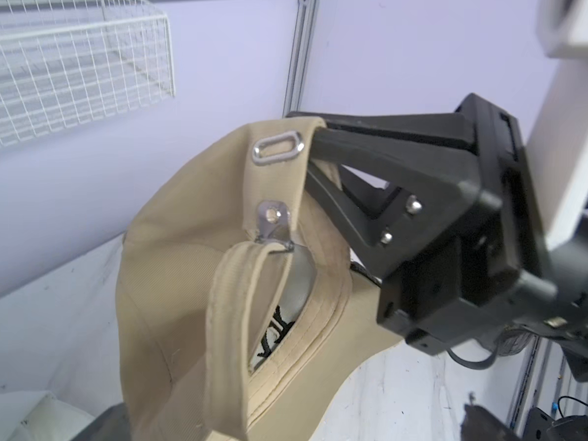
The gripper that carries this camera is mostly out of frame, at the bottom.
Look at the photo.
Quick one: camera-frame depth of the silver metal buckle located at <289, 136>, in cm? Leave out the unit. 13.7
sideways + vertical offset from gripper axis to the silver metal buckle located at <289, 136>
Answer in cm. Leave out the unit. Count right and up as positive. -0.4, 6.1
